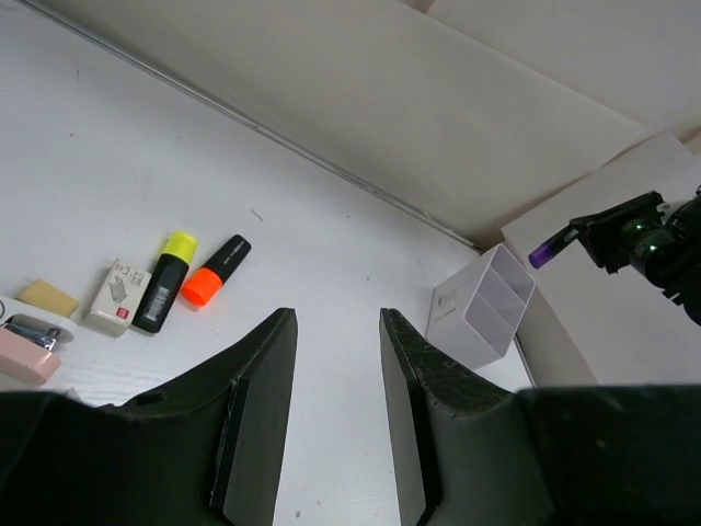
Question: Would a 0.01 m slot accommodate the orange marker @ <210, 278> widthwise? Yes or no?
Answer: No.

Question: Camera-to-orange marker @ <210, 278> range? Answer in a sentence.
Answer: The orange marker @ <210, 278> has a depth from the camera of 0.401 m.

